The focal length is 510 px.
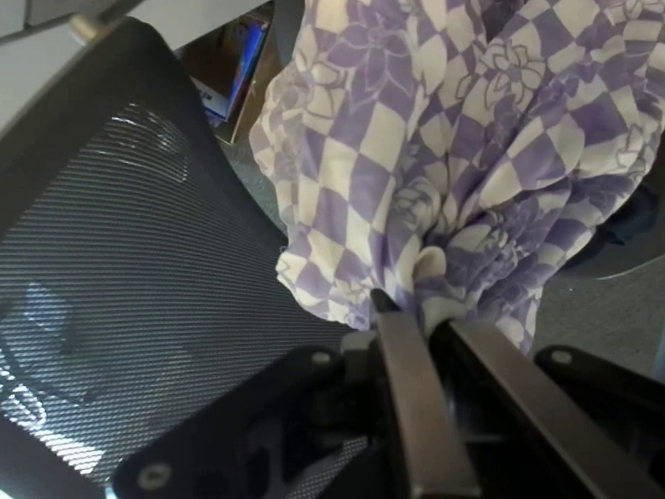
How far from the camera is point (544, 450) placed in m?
0.086

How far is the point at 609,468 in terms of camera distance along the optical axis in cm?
7.7

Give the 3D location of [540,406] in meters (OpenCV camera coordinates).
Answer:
(0.039, 0.029, 0.096)

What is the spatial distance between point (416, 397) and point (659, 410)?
1.98 inches

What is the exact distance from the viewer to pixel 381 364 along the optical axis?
4.56 inches

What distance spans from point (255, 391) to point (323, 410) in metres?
0.020

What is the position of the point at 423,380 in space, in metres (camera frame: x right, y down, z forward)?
(0.018, 0.027, 0.104)

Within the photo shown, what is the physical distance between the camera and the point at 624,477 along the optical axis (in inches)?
2.96

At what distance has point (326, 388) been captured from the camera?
0.377 feet

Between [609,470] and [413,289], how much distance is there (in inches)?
3.11

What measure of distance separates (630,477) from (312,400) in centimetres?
6.0

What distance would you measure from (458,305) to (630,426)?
52 mm

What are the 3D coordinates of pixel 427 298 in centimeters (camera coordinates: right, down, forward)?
(2.8, 1.4, 14.9)

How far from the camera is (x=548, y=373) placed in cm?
11.9

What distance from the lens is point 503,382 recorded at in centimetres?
10.5

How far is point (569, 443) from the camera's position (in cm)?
8.5

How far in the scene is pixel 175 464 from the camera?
0.273ft
